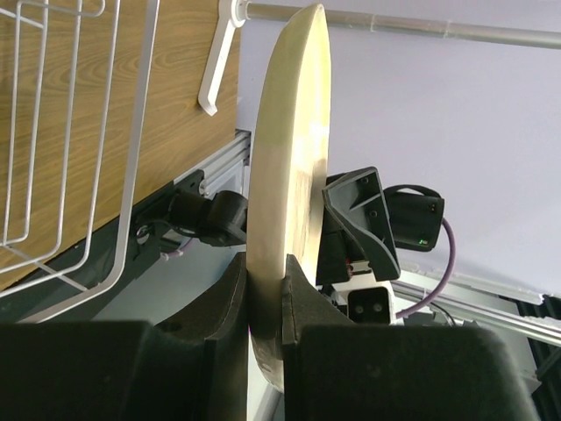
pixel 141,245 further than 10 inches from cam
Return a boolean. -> true
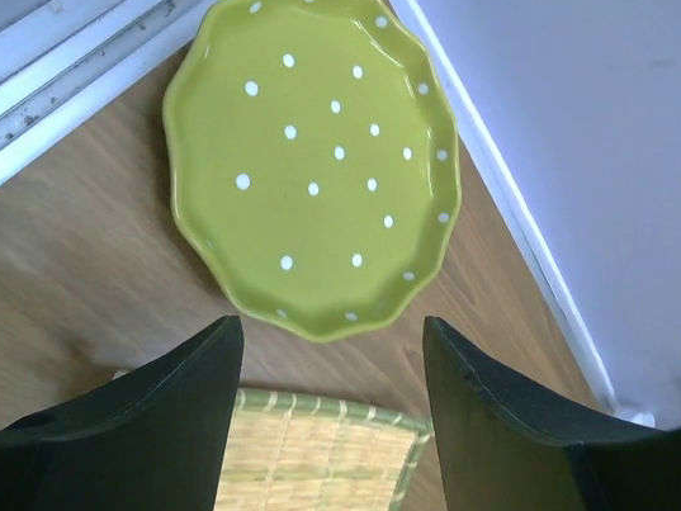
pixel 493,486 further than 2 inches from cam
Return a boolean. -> true
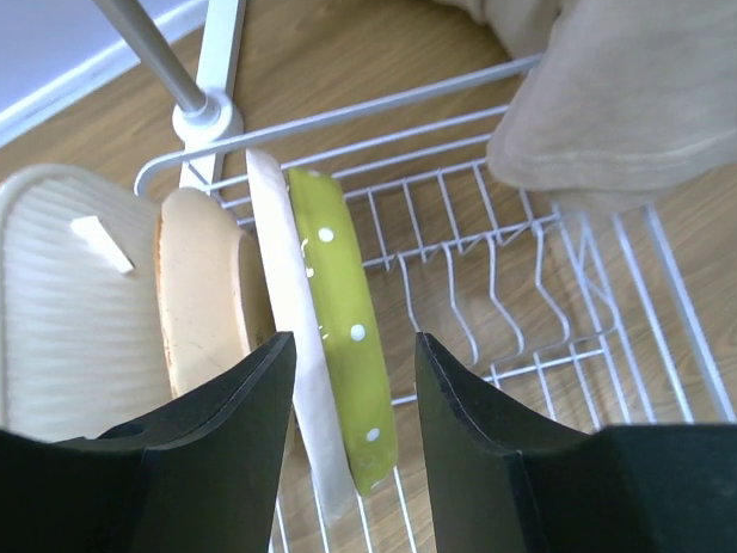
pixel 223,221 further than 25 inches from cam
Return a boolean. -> false
